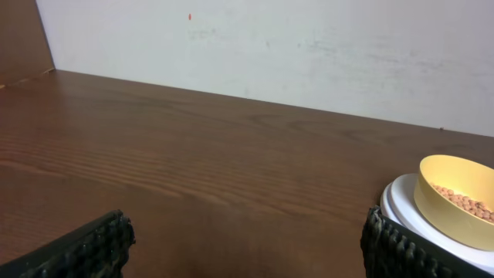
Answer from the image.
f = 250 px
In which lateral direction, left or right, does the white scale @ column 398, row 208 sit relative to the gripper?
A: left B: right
B

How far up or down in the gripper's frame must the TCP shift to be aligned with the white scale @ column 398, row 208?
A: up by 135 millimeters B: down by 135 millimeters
B

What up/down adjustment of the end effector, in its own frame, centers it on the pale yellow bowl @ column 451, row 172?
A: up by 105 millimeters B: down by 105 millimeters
B

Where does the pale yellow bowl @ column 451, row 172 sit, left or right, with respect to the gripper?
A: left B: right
B

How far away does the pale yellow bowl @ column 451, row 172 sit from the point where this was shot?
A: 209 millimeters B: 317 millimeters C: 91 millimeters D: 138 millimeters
B

